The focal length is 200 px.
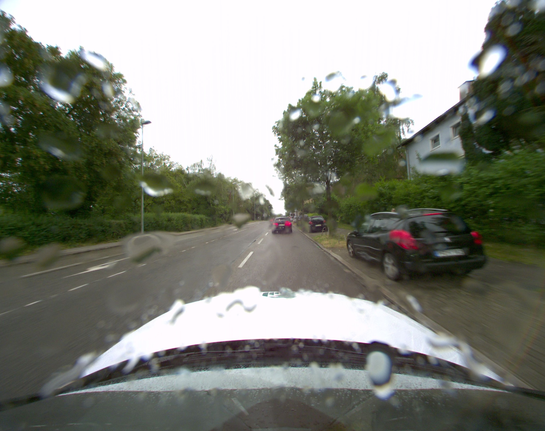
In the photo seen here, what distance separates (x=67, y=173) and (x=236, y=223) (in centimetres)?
4566

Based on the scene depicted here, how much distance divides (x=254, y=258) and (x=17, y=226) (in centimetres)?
1286

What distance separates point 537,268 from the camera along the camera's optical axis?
15.0 feet

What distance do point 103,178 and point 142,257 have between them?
9256 millimetres

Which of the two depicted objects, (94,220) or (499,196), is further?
(94,220)

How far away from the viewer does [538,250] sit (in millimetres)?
5685

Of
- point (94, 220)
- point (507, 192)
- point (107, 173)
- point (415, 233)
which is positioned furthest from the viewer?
point (94, 220)

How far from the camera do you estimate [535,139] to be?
670 cm

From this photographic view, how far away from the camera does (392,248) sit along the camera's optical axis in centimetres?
419

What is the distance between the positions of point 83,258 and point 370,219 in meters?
12.4

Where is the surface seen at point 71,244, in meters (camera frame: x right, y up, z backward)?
(-12.93, -1.90, -12.85)

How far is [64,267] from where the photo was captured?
24.2 ft

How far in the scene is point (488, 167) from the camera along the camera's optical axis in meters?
7.16

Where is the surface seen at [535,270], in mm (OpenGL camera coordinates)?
(5568, -1202, -4383)

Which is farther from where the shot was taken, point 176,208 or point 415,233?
point 176,208

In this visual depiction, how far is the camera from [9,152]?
1014 cm

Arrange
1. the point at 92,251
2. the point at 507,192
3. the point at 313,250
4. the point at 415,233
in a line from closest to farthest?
the point at 415,233 < the point at 507,192 < the point at 313,250 < the point at 92,251

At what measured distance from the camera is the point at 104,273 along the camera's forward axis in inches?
238

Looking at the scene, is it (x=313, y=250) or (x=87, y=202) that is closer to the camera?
(x=313, y=250)

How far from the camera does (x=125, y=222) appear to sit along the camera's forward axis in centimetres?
1778

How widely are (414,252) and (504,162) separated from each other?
581 centimetres

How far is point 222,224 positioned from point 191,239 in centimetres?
2967

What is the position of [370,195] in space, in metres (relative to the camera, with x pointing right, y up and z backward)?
(6.74, 1.30, -14.64)
